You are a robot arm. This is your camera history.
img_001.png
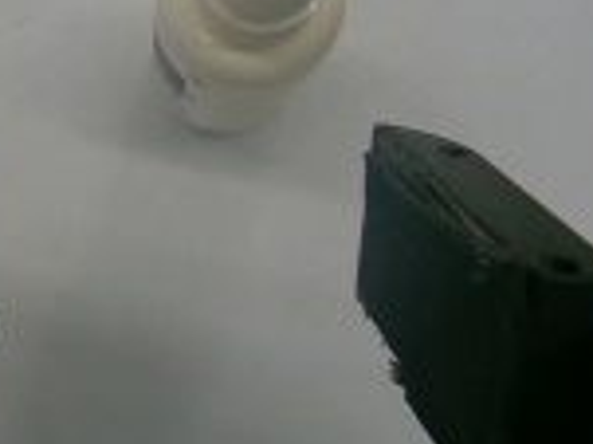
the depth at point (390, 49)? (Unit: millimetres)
Roughly 194mm
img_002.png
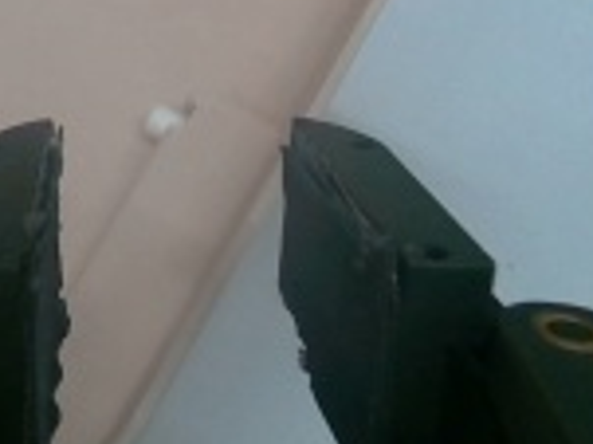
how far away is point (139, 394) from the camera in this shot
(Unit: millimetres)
Roughly 125mm
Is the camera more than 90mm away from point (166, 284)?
Yep
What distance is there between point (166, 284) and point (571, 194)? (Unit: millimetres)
Roughly 167mm
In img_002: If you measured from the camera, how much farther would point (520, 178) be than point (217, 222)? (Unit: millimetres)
Roughly 127mm
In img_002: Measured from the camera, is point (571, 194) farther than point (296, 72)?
Yep
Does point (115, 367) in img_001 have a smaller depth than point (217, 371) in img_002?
Yep
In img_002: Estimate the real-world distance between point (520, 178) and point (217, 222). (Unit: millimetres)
Roughly 149mm
